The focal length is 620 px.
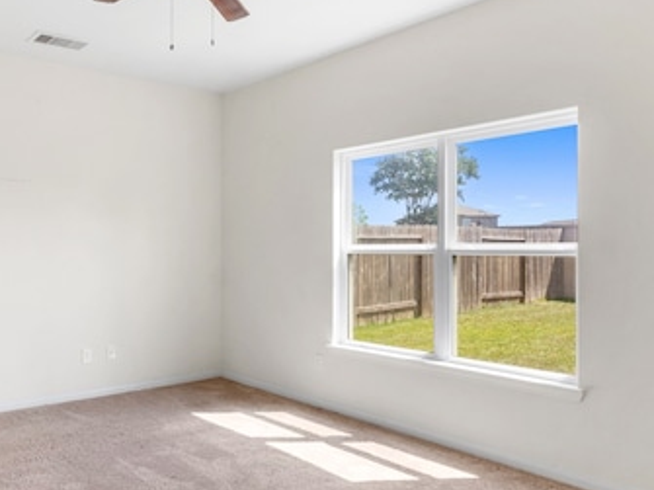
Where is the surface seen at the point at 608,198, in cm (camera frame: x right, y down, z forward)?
(138, -23, 332)

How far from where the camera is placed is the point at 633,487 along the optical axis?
125 inches

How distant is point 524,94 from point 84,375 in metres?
3.78

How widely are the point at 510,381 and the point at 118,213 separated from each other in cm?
329

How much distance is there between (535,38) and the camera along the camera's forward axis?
360 centimetres

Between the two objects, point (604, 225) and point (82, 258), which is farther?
point (82, 258)

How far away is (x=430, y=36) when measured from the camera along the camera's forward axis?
410cm

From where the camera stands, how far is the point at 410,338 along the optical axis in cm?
438

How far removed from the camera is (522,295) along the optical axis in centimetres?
379

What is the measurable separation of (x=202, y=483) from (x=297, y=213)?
242 cm

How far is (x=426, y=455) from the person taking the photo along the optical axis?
12.3 feet

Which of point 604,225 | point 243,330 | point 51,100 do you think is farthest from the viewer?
point 243,330

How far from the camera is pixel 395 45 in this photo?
170 inches

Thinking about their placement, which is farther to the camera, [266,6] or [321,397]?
[321,397]

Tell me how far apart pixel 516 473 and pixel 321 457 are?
107cm

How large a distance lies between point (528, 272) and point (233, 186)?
112 inches

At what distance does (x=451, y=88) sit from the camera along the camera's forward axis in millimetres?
3996

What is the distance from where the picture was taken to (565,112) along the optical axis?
3.55 metres

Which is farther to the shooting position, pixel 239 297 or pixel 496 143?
pixel 239 297

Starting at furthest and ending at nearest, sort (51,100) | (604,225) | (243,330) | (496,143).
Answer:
(243,330)
(51,100)
(496,143)
(604,225)

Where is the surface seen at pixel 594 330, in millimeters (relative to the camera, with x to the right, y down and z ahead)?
(1341, 443, 3359)

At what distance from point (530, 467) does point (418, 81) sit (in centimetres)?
243

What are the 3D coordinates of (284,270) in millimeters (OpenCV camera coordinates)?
(-372, 214, 5150)
